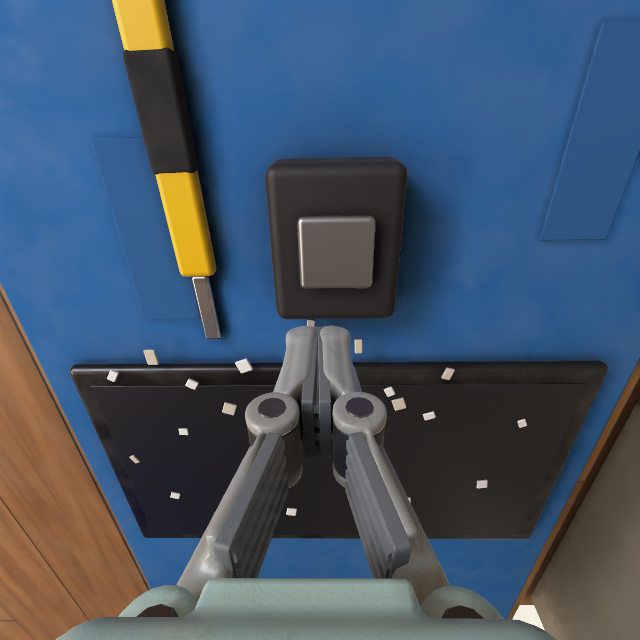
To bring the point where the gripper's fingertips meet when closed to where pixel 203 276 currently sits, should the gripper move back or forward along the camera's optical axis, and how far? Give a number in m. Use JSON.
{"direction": "forward", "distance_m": 0.148}

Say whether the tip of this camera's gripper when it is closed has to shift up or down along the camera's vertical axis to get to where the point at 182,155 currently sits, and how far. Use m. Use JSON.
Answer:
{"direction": "up", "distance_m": 0.128}

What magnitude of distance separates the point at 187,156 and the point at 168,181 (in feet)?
0.074

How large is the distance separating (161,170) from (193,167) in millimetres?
21

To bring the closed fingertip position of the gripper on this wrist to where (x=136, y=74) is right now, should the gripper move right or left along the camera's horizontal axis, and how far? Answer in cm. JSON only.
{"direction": "left", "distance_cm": 10.9}

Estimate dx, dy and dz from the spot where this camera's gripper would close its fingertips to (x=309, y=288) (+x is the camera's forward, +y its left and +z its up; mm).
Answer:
(113, 7, 41)

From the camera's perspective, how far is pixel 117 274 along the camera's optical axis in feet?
0.957

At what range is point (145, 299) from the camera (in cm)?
29.9

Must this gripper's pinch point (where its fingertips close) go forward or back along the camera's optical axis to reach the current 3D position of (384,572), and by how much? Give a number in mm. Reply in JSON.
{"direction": "back", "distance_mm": 63}

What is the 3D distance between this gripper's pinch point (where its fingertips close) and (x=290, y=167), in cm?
14.2

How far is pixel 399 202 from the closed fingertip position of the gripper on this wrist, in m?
0.140

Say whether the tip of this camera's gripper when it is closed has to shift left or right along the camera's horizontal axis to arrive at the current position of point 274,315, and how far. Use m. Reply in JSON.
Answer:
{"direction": "left", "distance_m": 0.039}

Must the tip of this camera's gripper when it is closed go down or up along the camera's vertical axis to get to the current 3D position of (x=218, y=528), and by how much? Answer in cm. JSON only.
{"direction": "down", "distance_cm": 2.2}

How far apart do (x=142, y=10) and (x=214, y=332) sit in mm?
213

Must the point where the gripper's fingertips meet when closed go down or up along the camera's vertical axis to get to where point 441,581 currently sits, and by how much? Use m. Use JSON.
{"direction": "down", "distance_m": 0.031}

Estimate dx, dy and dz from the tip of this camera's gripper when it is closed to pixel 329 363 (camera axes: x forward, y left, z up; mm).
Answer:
(-18, -4, 5)

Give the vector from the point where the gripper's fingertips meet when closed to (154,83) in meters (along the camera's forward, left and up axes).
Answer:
(0.081, 0.099, 0.162)

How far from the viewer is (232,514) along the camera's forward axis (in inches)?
2.88

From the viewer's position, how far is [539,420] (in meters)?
0.342

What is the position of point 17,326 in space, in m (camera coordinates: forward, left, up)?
(0.327, 0.276, -0.006)
